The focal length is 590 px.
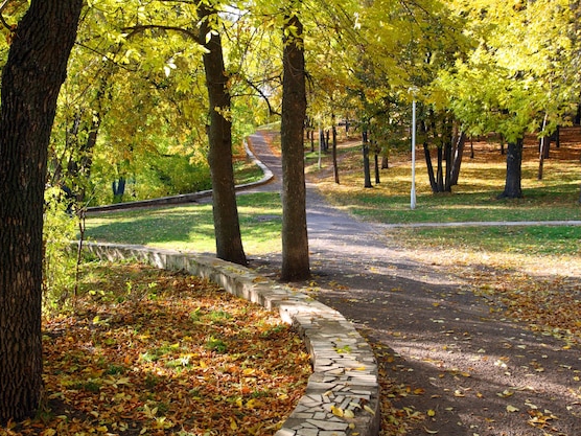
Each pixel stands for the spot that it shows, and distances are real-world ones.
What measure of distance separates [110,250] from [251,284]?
241 inches

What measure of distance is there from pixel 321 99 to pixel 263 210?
1308 centimetres

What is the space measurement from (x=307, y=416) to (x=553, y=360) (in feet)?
10.6

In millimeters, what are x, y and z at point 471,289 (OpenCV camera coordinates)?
(2789, 1093, 9031)

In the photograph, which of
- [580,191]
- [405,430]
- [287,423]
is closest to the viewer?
[287,423]

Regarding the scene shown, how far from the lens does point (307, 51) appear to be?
31.1 ft

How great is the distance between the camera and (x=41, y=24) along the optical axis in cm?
326

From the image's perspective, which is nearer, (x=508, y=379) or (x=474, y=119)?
(x=508, y=379)

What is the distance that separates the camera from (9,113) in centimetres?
329

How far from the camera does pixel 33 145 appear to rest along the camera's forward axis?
333cm

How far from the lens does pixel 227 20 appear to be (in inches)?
327

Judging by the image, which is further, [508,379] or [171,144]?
[171,144]

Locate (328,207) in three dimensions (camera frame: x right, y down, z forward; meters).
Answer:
(1.58, -0.43, 24.36)

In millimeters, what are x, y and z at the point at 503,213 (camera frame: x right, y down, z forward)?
(7341, -144, 20266)

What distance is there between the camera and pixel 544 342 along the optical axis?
6.29 m

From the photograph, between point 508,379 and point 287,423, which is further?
point 508,379

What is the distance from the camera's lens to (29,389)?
3.61 meters

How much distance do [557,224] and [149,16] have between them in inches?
513

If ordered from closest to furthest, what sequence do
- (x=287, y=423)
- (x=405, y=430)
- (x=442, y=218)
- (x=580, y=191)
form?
(x=287, y=423), (x=405, y=430), (x=442, y=218), (x=580, y=191)

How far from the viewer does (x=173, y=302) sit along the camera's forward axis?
7.46m

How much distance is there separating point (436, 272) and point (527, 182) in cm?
2244

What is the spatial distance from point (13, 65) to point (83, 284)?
6.69 m

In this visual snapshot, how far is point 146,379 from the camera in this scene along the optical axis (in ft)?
15.2
